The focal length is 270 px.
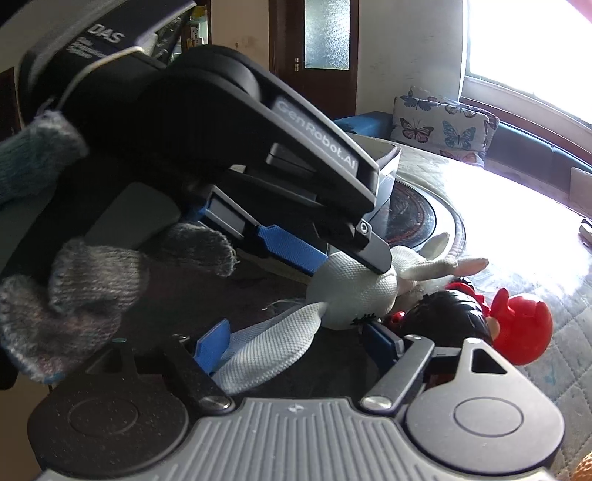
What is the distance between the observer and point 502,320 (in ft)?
0.429

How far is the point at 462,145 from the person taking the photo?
1.254 m

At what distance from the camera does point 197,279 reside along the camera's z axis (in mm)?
219

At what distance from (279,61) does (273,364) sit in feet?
8.947

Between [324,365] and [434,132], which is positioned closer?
[324,365]

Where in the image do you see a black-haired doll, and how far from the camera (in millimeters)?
(451, 315), 123 millimeters

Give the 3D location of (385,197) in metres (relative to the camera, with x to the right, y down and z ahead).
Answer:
(0.106, -0.068, 0.306)

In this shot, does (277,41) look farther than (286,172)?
Yes

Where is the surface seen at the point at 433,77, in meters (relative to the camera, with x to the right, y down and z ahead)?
(0.968, -1.240, 1.441)

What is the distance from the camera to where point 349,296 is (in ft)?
0.492

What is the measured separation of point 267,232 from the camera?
0.542ft

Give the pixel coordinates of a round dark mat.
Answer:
[414,215]

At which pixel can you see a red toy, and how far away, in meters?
(522,326), 0.122 meters

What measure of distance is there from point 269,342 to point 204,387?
0.052 metres

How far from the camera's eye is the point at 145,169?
86mm

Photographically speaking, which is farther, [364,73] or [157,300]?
[364,73]

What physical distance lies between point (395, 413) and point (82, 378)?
0.083 m

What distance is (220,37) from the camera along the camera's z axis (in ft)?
7.071

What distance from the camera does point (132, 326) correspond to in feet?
0.584

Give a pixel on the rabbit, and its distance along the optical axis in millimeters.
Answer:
[352, 292], 150 millimeters

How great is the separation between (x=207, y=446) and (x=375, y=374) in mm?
136
